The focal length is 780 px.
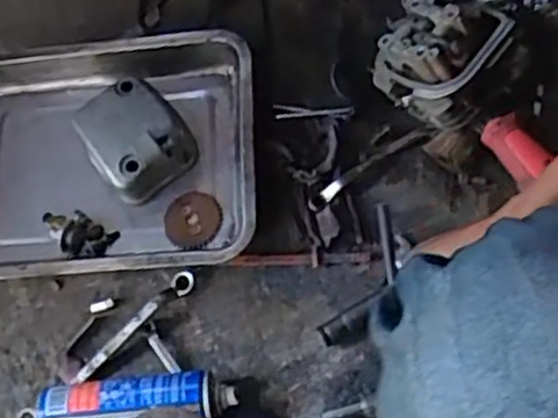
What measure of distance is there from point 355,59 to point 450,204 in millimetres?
188

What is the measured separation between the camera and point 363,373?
0.74m

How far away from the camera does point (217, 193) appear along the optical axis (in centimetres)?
82.0

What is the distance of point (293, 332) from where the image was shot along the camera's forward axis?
766 mm

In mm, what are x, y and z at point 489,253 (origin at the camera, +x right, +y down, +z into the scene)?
(78, 17, 286)

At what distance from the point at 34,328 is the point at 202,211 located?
21.1 centimetres

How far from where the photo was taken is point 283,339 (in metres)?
0.76

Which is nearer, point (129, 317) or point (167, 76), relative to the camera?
point (129, 317)

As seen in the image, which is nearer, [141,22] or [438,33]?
[438,33]

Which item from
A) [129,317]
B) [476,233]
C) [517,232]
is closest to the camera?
[517,232]

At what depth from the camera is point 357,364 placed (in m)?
0.74

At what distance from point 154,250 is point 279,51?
0.858 ft

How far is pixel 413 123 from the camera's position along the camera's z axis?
2.695 feet

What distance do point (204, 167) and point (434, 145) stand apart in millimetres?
246

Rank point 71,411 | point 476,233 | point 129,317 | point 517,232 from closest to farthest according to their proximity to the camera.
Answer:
point 517,232, point 476,233, point 71,411, point 129,317

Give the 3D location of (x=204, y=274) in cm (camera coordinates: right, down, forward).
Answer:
(-7.6, 6.7, 79.4)

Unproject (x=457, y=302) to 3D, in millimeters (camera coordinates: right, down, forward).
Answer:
(63, 33, 275)

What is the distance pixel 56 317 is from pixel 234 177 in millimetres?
234

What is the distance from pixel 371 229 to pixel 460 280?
19.87 inches

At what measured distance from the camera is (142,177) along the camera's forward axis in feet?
2.64

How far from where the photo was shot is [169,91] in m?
0.88

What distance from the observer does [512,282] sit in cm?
26.7

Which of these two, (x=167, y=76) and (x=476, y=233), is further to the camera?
(x=167, y=76)
